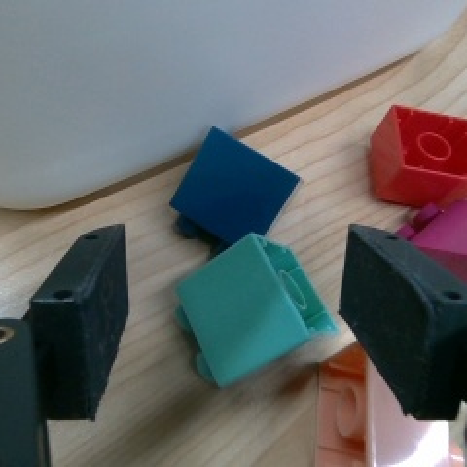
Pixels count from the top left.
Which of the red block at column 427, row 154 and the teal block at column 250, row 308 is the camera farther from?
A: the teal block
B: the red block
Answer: B: the red block
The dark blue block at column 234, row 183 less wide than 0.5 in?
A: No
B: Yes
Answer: A: No
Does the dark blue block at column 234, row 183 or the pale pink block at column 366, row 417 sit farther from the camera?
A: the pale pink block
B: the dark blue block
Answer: B: the dark blue block
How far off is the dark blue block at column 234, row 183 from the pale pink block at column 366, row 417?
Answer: 3 in.
